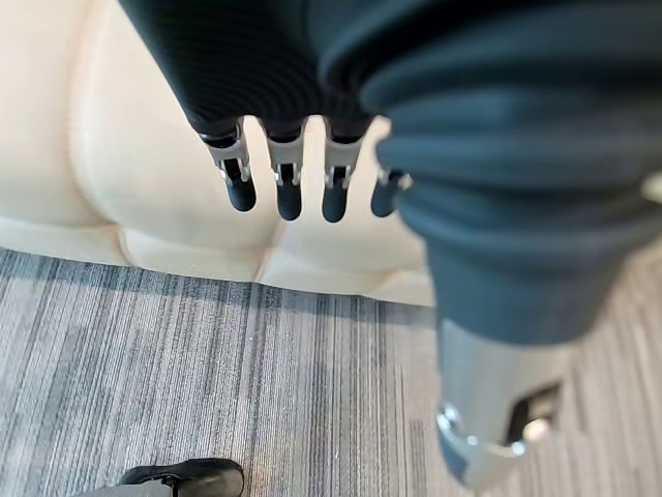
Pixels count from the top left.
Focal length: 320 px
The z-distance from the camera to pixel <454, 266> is 6 cm.
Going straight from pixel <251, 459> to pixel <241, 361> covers 16 cm.
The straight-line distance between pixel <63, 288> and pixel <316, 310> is 44 cm.
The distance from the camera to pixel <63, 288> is 56 cm.
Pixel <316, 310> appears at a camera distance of 66 cm.
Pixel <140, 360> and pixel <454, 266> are 64 cm apart.
